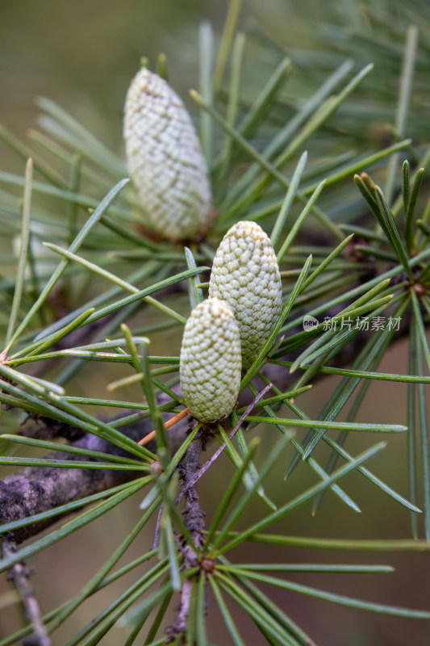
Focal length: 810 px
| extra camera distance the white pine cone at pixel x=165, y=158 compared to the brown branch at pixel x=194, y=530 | 2in |
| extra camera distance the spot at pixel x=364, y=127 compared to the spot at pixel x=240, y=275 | 4in |
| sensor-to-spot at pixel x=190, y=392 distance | 6in |
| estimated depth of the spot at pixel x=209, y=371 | 6in |
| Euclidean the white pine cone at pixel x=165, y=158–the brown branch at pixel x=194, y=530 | 4in |
